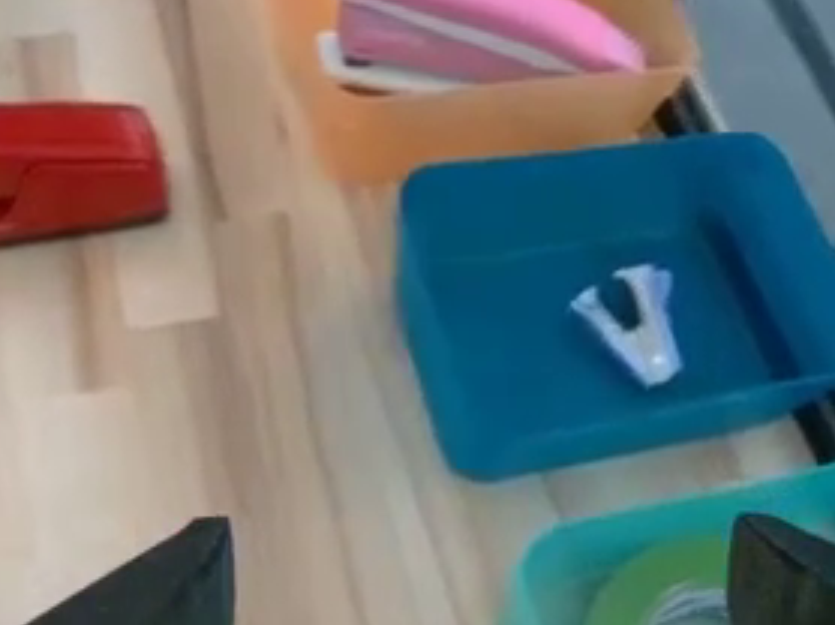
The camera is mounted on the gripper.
Relative to the orange tray near column 440, row 130, the stapler remover is on the right in the image.
Vertical direction in the photo, the orange tray near column 440, row 130 to the stapler remover: down.
